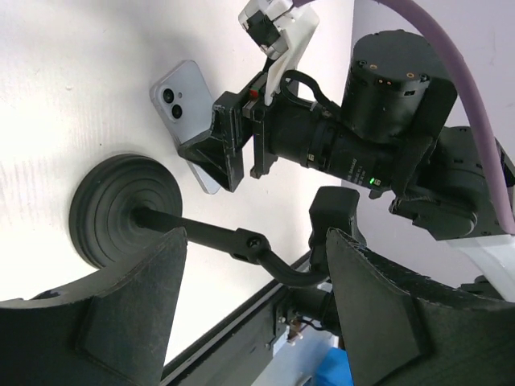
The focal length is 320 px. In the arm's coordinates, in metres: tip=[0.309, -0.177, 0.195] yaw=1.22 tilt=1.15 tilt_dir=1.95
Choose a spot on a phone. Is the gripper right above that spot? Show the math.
Phone: pixel (183, 100)
Spot straight below the gripper: (55, 193)
Error right in the picture ~ 0.134 m
Error up in the picture ~ 0.074 m
Picture right, in the arm's axes = (cos(yaw), sin(yaw)) = (cos(1.22), sin(1.22)) = (0.344, 0.939)
Picture up, in the arm's axes = (-sin(yaw), cos(yaw)) = (-0.939, 0.344)
Move = error right * picture right + error up * picture up = 0.134 * (0.344, 0.939) + 0.074 * (-0.939, 0.344) = (-0.023, 0.151) m
New position = tip + move = (0.309, -0.177) + (-0.023, 0.151) = (0.286, -0.026) m
Distance to move = sqrt((-0.023)**2 + 0.151**2) = 0.153 m
Lined up (within 0.02 m)? 0.153 >= 0.02, so no
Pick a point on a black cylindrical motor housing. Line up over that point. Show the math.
Black cylindrical motor housing: pixel (394, 63)
Spot straight below the gripper: (55, 193)
Error right in the picture ~ 0.096 m
Error up in the picture ~ 0.086 m
Picture right, in the arm's axes = (cos(yaw), sin(yaw)) = (cos(1.22), sin(1.22)) = (0.344, 0.939)
Picture up, in the arm's axes = (-sin(yaw), cos(yaw)) = (-0.939, 0.344)
Move = error right * picture right + error up * picture up = 0.096 * (0.344, 0.939) + 0.086 * (-0.939, 0.344) = (-0.048, 0.120) m
New position = tip + move = (0.309, -0.177) + (-0.048, 0.120) = (0.261, -0.057) m
Distance to move = sqrt((-0.048)**2 + 0.120**2) = 0.129 m
Lined up to begin with (within 0.02 m)? 0.129 >= 0.02, so no
